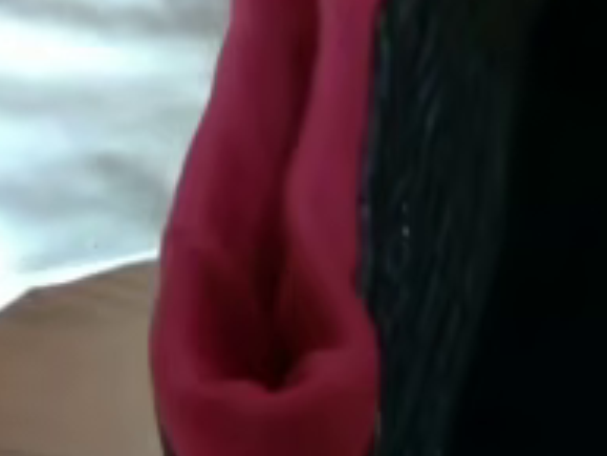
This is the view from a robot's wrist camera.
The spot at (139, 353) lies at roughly 37.8 centimetres from the camera.
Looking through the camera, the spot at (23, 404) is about 39.3 centimetres away.
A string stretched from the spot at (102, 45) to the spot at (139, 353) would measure 14.6 centimetres.
